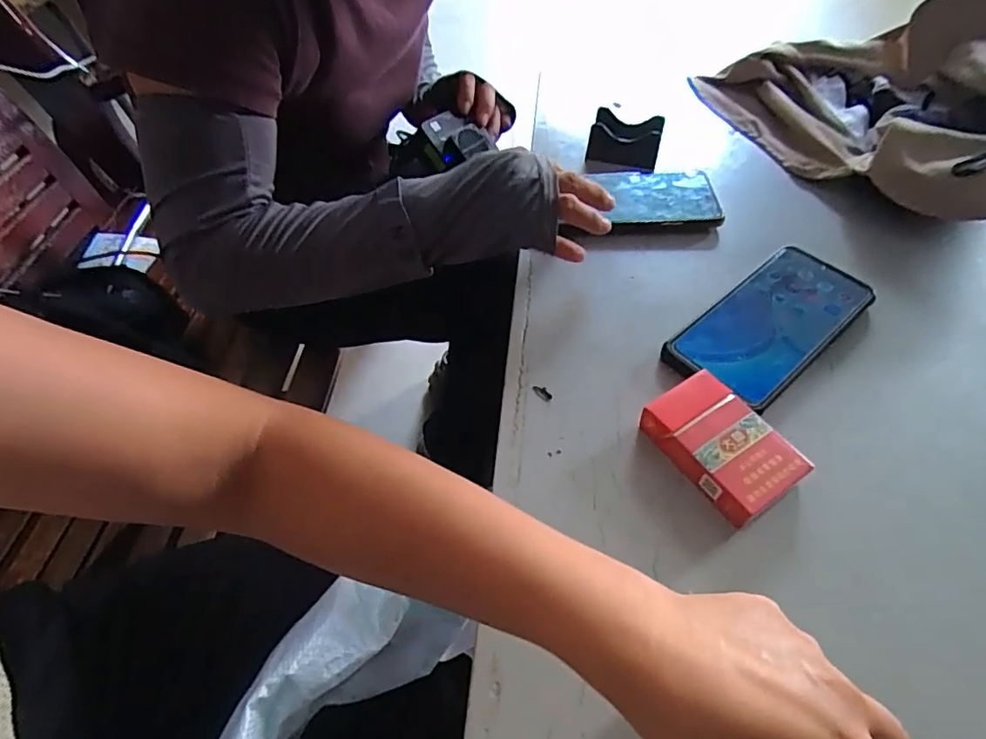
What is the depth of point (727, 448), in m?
0.331
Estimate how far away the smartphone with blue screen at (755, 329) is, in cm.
41.0
